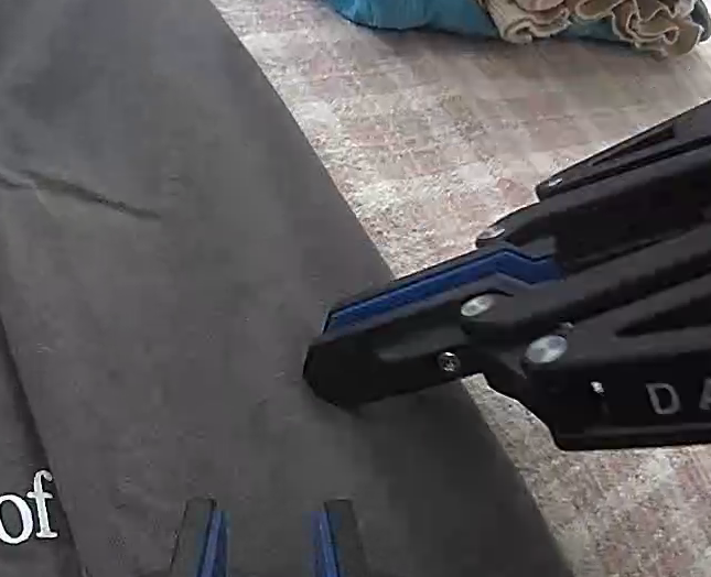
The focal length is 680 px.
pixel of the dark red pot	no dark red pot in this image
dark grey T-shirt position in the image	(87, 279)
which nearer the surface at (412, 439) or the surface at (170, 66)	the surface at (412, 439)
